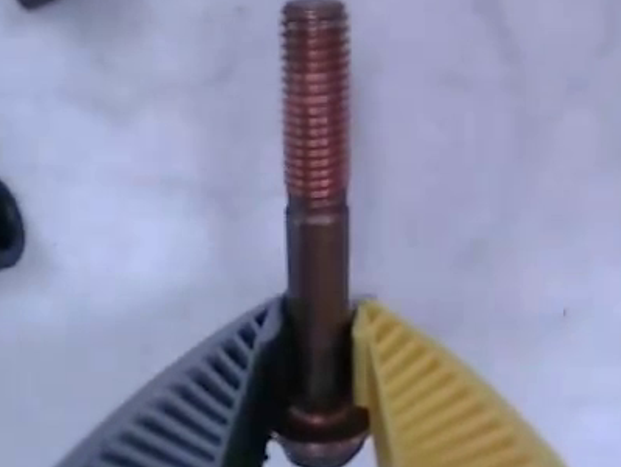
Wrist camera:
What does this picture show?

A gripper with one dark grey finger and one yellow finger holds a copper-brown bolt near its head, above a pale surface.

What's the range from the camera to the surface at (262, 187)? Use a full sentence.

The photo places the surface at (262, 187) at a depth of 13.5 cm.

depth of the surface at (483, 352)
Use a full sentence.

Relative to the camera, the surface at (483, 352) sits at a depth of 15.8 cm.

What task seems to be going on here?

Gripping and holding a bolt

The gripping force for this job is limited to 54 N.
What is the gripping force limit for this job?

The gripping force limit is 54 N.

How far away from the viewer does the surface at (606, 232) sit? Use a full sentence.

The z-distance from the camera to the surface at (606, 232) is 14.3 cm.

Say whether the bolt at pixel (313, 136) sits closer to the lens than the surface at (528, 201) does. Yes or no?

Yes.

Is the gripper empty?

No, it is not.

